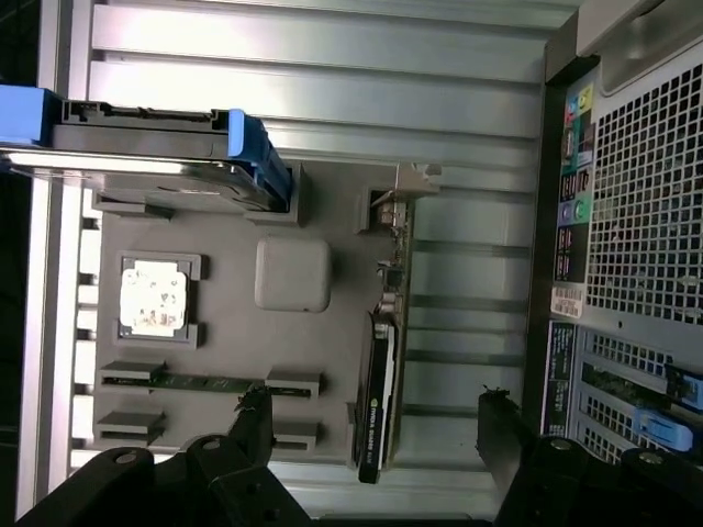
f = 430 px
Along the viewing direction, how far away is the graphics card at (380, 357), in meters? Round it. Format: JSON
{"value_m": 0.23}
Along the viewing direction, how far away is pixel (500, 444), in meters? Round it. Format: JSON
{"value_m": 0.13}
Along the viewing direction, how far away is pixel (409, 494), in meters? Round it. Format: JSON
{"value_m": 0.31}
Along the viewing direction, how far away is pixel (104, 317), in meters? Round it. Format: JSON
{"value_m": 0.30}
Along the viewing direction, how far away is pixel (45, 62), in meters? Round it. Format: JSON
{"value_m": 0.30}
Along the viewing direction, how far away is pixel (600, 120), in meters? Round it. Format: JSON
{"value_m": 0.25}
